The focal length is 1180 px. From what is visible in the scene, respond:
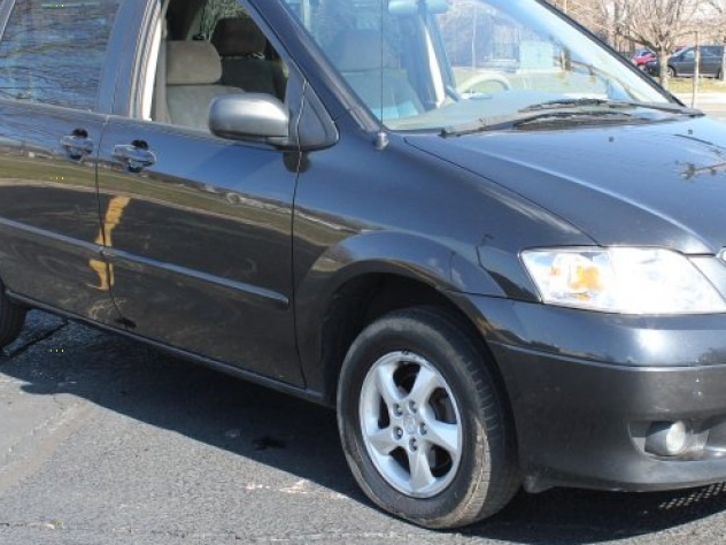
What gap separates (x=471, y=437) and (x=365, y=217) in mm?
775

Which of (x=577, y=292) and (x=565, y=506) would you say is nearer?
(x=577, y=292)

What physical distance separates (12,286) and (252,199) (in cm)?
192

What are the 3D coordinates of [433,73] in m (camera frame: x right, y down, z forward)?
(0.27, -0.76, 4.48)

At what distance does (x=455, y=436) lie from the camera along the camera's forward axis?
3.70 meters

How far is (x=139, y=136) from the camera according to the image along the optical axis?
4.69 meters

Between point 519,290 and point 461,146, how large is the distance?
66 cm

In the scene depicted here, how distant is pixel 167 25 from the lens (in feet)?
16.0

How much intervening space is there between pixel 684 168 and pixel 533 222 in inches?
27.9

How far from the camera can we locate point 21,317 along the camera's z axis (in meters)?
5.89

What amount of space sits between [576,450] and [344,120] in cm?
137

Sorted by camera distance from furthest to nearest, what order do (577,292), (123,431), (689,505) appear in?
1. (123,431)
2. (689,505)
3. (577,292)

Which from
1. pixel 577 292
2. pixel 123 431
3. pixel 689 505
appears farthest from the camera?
pixel 123 431

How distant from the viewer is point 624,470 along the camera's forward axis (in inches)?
134

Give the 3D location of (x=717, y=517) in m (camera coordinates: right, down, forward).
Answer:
(1.16, 0.81, 3.89)

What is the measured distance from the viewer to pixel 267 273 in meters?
4.17

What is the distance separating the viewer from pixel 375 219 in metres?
3.79

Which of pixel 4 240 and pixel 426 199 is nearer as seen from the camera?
pixel 426 199

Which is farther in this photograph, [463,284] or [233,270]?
[233,270]

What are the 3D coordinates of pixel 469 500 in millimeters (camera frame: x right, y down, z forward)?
(328, 702, 3678)

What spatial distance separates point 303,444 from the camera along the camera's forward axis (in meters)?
4.71

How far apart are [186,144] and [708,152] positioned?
1917 millimetres

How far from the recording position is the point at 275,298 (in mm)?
4161
